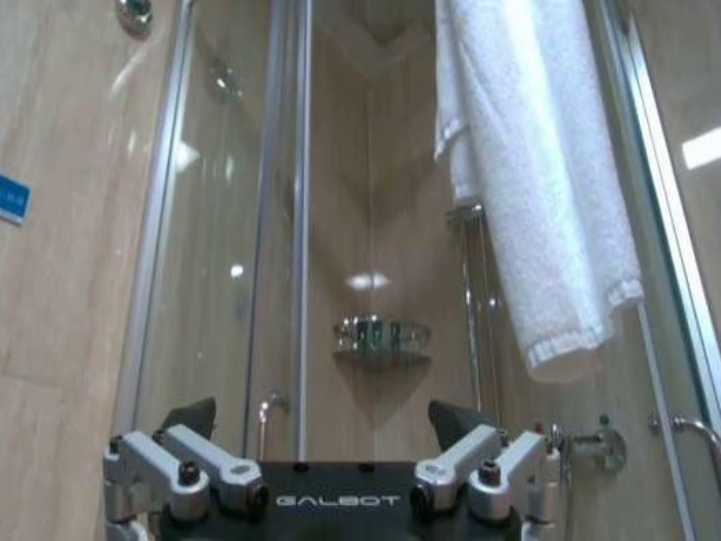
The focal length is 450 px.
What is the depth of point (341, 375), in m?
1.373
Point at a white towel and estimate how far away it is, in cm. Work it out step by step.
Location: (530, 134)
Edges: (451, 157), (605, 124)
Size in pixels = √((605 − 451)² + (157 − 124)²) = 157 px
Real size ≈ 19.6 cm
Depth = focal length × real size ÷ size in pixels = 450 × 19.6 ÷ 157 = 56.2 cm
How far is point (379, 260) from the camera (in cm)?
156.1
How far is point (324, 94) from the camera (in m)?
1.545
